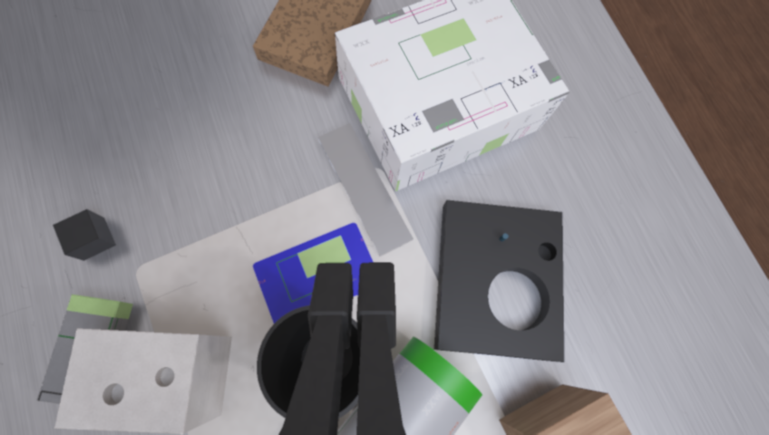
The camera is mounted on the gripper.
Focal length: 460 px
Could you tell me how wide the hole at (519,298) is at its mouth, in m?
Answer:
about 0.045 m
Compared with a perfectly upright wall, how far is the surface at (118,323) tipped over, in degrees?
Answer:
about 0°
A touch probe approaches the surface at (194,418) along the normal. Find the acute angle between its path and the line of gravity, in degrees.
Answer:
about 90°
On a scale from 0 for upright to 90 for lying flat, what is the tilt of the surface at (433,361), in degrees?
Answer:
about 66°
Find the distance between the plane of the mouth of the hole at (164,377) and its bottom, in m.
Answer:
about 0.007 m
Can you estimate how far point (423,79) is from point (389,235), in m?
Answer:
about 0.118 m
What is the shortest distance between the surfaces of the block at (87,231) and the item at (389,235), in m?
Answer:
about 0.175 m
